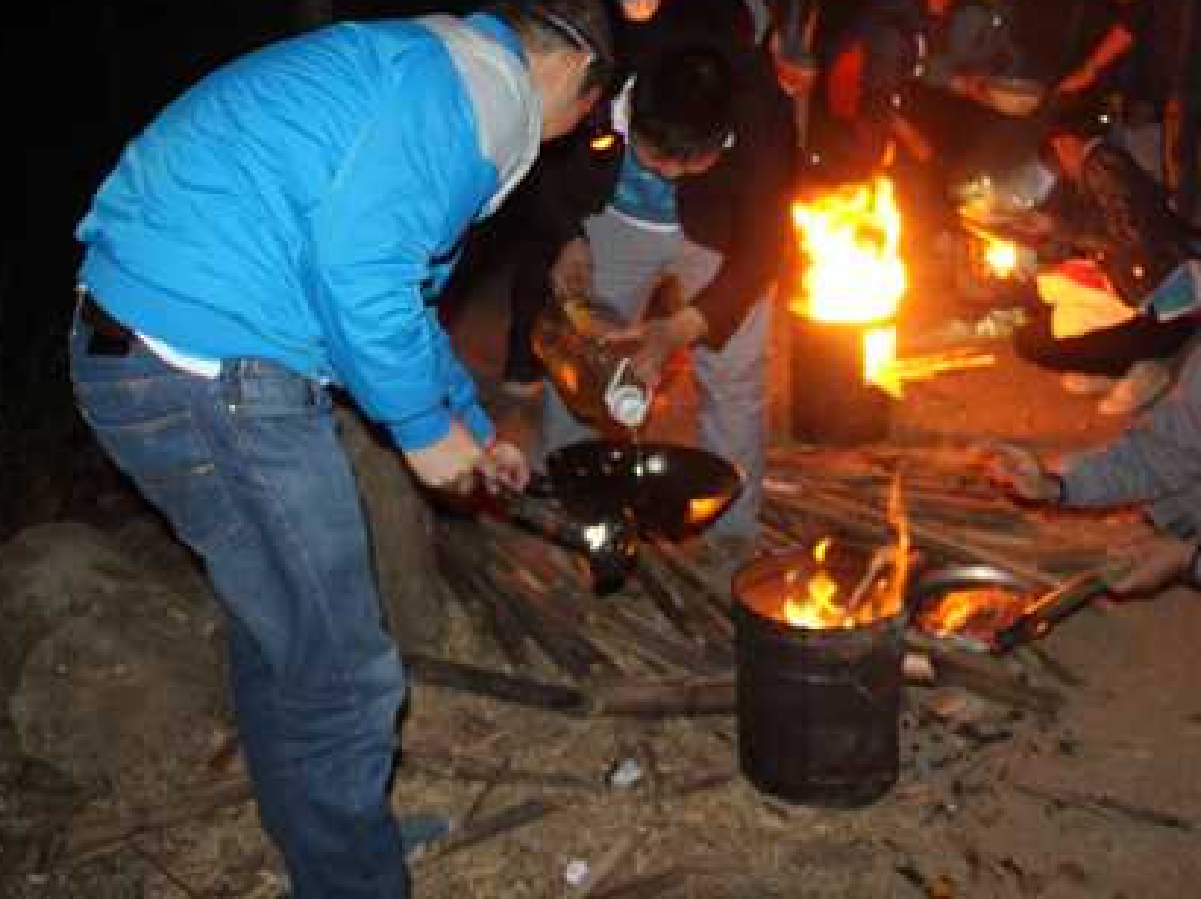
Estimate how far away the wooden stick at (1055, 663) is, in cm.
451.2
